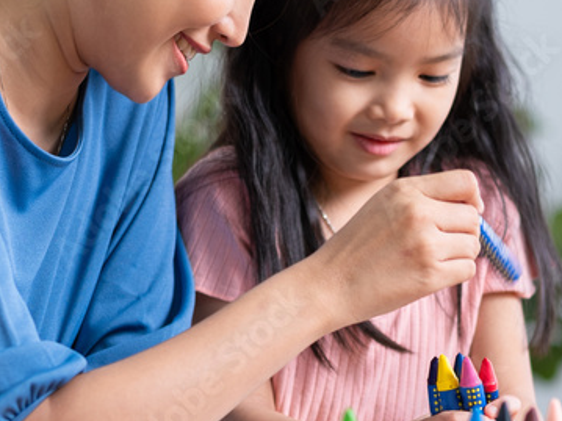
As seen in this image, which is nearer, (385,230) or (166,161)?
(385,230)

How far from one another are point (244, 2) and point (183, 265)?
30 centimetres

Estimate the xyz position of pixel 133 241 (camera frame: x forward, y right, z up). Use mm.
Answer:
(1368, -140, -30)

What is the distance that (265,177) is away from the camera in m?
1.57

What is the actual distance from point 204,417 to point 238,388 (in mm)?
36

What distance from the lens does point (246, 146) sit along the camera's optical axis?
1591 mm

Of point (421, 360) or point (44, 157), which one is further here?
point (421, 360)

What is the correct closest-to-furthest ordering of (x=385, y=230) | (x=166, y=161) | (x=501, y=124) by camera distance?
(x=385, y=230) → (x=166, y=161) → (x=501, y=124)

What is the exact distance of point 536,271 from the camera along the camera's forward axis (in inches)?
66.1

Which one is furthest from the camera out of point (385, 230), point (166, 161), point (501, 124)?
point (501, 124)

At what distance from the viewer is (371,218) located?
1210mm

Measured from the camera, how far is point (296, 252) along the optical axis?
1.54 m

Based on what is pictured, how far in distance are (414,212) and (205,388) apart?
0.76 feet

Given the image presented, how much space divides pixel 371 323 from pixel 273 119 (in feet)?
0.82

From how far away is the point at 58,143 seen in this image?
1351mm

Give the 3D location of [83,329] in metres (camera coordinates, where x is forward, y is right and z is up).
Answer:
(1.35, -0.18, -0.11)

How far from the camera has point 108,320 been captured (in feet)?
4.38

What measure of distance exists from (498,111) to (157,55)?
609mm

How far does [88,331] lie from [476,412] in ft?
1.43

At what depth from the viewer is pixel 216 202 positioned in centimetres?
158

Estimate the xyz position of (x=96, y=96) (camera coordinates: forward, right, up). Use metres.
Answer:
(1.38, -0.18, 0.11)

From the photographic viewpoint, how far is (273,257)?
5.02ft

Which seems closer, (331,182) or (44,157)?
(44,157)
